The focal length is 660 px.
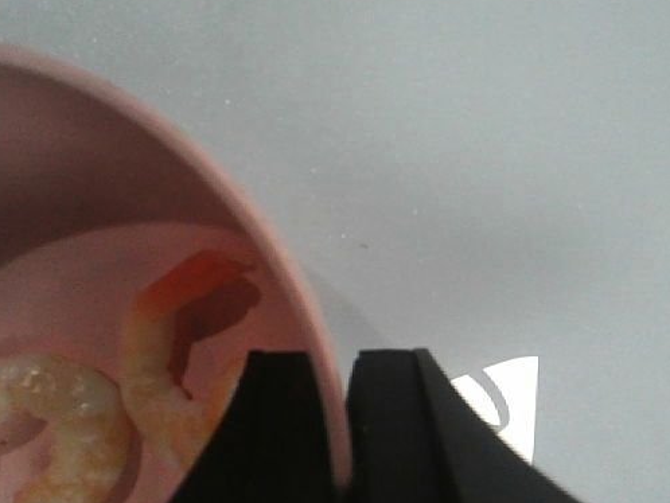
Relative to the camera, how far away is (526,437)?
17.3 cm

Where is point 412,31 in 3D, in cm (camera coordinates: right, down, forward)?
(1.9, -5.5, 16.3)

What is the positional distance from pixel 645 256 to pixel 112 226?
134 millimetres

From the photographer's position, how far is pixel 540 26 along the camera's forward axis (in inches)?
6.40

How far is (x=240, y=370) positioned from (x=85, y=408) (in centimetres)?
4.7

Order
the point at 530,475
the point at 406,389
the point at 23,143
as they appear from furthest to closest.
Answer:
the point at 23,143
the point at 406,389
the point at 530,475

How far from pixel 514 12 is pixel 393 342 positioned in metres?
0.087

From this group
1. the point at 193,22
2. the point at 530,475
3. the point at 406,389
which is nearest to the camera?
the point at 530,475

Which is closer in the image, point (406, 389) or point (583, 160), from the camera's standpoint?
point (406, 389)

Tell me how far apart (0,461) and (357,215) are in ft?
0.367

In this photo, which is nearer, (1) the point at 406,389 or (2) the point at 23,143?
(1) the point at 406,389

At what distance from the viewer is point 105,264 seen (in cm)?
16.9

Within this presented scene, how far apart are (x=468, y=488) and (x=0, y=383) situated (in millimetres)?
140

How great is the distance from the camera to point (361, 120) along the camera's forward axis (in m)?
0.165

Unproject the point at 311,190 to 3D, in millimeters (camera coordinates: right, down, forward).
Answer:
(-6, -16, 167)

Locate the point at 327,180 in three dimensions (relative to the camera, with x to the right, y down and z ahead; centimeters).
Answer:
(-0.2, -1.8, 16.7)

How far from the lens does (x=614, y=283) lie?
0.169m

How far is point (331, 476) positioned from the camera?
83mm

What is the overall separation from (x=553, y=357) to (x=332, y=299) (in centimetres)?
5.8

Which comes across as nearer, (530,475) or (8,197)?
(530,475)

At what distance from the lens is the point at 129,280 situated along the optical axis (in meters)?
0.168

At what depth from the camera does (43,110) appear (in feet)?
0.450

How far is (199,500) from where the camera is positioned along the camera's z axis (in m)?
0.075
